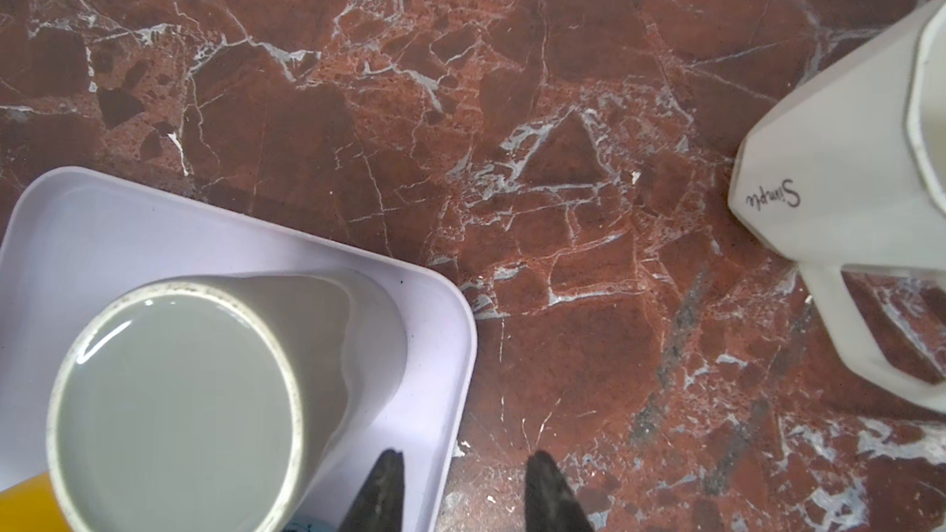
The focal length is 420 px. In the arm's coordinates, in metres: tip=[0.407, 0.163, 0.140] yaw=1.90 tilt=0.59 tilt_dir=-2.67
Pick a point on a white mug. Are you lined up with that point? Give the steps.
White mug: pixel (911, 178)
Where the gripper would land: (478, 362)
Gap right in the picture ≈ 0.120 m
Gap up in the picture ≈ 0.065 m
Picture right, in the arm's axes = (cos(yaw), sin(yaw)) = (cos(1.90), sin(1.90)) = (-0.323, 0.946)
Picture up, in the arm's axes = (-sin(yaw), cos(yaw)) = (-0.946, -0.323)
Move = gap right × picture right + gap up × picture up = 0.120 × (-0.323, 0.946) + 0.065 × (-0.946, -0.323) = (-0.100, 0.093) m
Target = tip + move = (0.407, 0.163) + (-0.100, 0.093) = (0.307, 0.256) m
Distance to move = √((-0.100)² + 0.093²) = 0.137 m
Lined up (within 0.02 m)? 0.137 ≥ 0.02, so no
